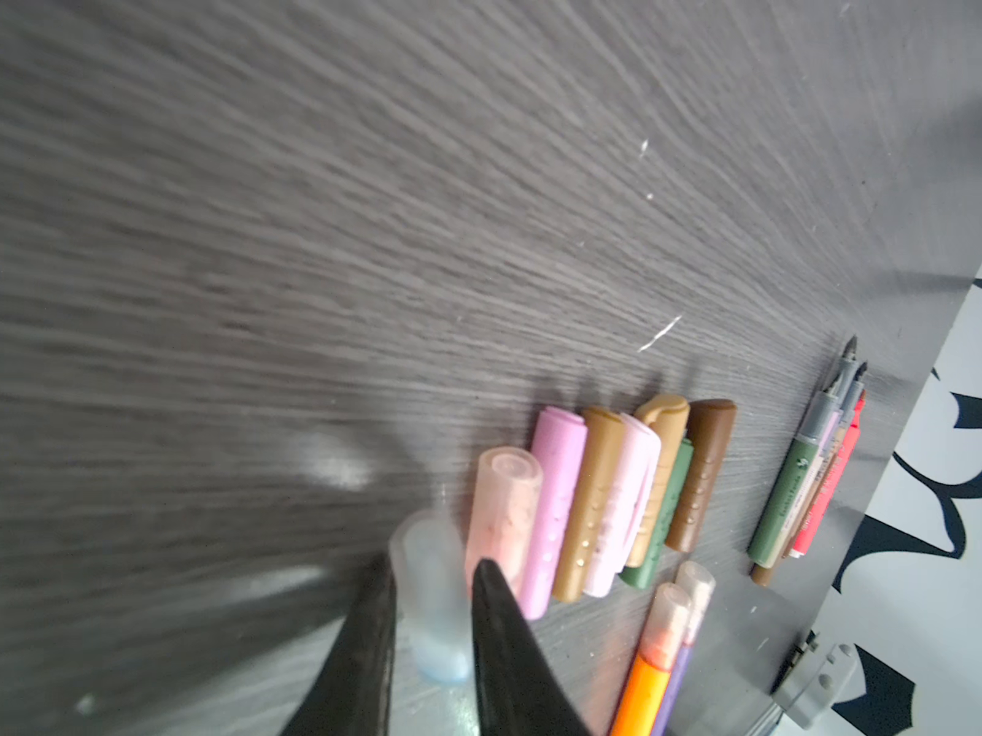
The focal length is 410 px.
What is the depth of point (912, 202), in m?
0.259
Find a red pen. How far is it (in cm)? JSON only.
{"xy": [831, 479], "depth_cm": 29.0}
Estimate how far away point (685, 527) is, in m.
0.156
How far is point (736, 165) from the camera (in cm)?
13.2
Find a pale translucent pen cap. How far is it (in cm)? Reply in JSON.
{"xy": [660, 645], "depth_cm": 19.9}
